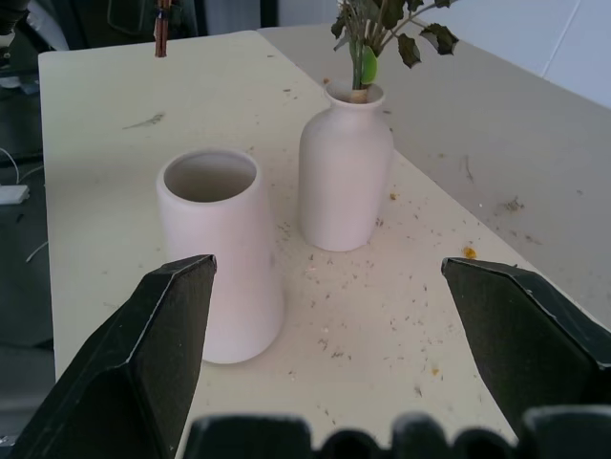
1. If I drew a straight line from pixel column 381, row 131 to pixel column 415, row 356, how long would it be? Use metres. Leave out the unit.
0.179
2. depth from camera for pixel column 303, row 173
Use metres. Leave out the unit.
0.316
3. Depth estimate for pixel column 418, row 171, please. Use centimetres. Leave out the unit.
47.0
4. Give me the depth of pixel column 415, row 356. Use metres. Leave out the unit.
0.294
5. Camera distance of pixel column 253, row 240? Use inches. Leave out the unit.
8.5
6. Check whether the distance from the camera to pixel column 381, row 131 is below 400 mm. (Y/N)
Y
